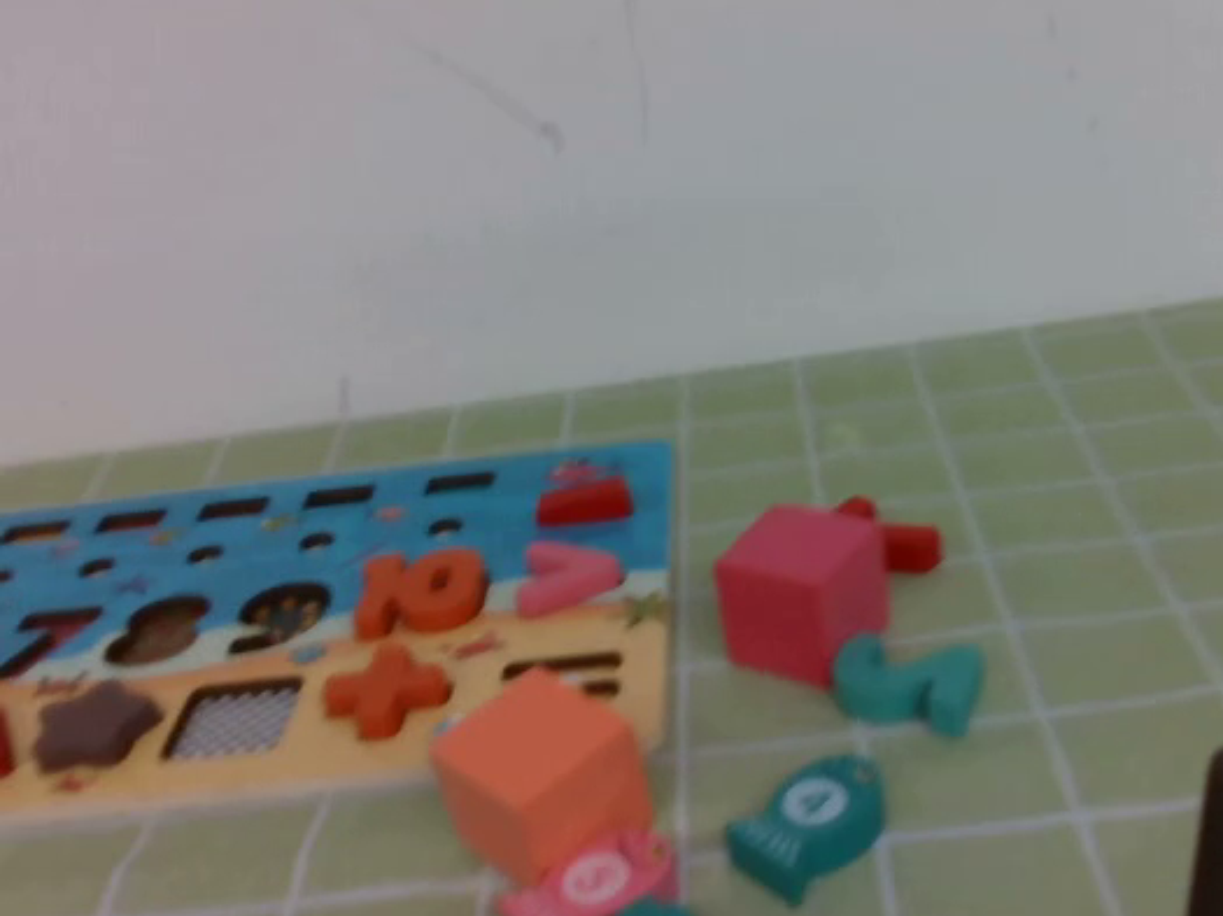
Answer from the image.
If you traced a finger across the picture starting from its right side, would it hit the red cube located at x=800, y=586 after the orange cube located at x=534, y=777?
no
With y measured upward from the image's bottom edge, is the y of the red cube located at x=800, y=586 less than the y of the orange cube located at x=534, y=777?
no
Turn the image a quarter turn counterclockwise. Which of the orange cube located at x=534, y=777 or the red cube located at x=800, y=586 would then be further left?
the red cube
In the camera image, the orange cube located at x=534, y=777 is present on which side of the red cube located at x=800, y=586: right or left?
left
